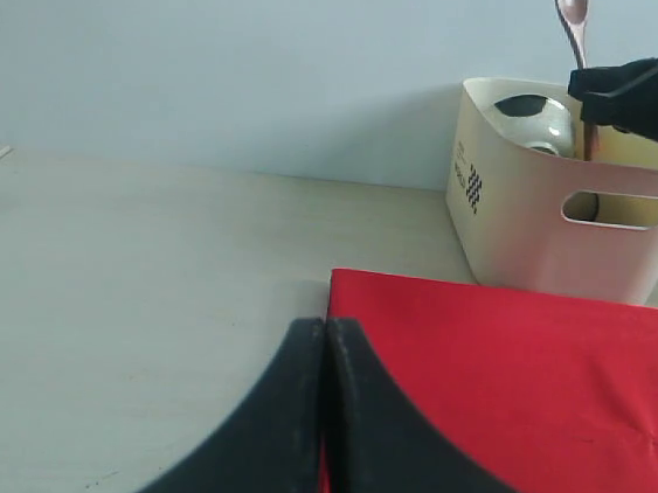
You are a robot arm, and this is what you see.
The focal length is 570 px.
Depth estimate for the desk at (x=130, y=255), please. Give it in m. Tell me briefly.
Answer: Depth: 0.513 m.
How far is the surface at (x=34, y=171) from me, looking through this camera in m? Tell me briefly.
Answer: Depth: 0.635 m.
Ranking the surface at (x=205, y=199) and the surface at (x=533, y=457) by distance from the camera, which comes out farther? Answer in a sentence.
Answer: I'd go with the surface at (x=205, y=199).
